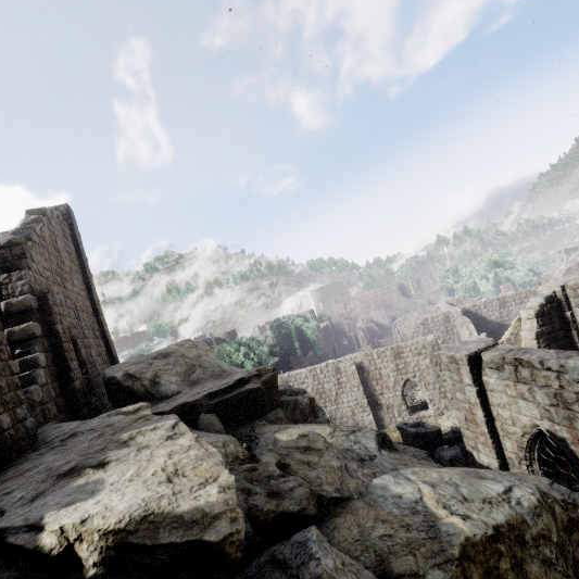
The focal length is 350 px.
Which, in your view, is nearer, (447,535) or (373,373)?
(447,535)

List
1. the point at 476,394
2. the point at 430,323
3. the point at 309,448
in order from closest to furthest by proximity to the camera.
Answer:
the point at 309,448 < the point at 476,394 < the point at 430,323

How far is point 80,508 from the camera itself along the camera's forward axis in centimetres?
376

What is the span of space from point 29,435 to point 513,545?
8.73 metres

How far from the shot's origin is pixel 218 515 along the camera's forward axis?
334cm

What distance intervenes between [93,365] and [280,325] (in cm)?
4087

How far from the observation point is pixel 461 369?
1119cm

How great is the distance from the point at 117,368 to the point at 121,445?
778 cm

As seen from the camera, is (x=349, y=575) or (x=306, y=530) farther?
(x=306, y=530)

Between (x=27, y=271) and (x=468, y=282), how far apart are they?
7699 centimetres

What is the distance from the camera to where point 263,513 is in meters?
5.55

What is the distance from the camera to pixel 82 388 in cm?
1168

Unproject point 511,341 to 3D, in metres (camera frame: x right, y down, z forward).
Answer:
(16.08, 3.90, 25.94)

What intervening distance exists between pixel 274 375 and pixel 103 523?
11.2 meters

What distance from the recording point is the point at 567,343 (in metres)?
18.2

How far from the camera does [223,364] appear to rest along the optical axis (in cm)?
1724

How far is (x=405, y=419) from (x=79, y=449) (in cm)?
2719

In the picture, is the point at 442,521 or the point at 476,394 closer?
the point at 442,521

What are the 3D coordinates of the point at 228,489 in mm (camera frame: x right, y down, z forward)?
(-684, 2252, 3780)

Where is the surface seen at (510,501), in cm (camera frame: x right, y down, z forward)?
(336, 325, 534)

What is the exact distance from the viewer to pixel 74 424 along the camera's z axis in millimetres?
7585

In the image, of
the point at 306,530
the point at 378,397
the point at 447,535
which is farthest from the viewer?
the point at 378,397

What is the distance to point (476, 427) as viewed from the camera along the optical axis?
11224mm
